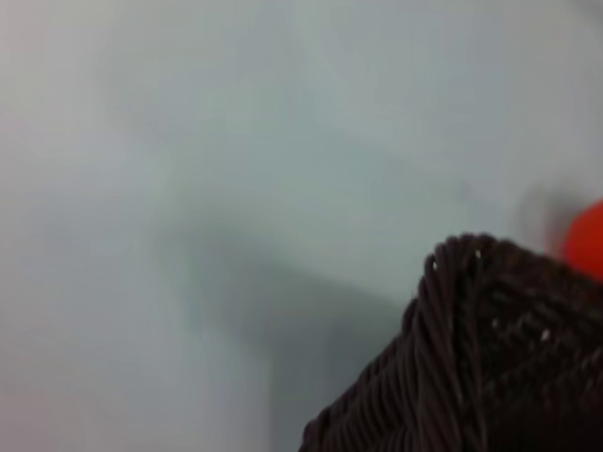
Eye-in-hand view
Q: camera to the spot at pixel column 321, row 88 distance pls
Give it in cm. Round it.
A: 44 centimeters
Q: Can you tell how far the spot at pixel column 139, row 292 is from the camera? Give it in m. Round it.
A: 0.32 meters
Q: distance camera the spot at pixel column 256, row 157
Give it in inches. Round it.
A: 15 inches
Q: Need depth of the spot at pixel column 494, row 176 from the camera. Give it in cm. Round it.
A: 47 centimeters
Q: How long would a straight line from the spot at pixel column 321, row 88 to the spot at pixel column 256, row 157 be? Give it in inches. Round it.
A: 3 inches
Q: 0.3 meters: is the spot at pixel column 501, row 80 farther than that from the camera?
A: yes
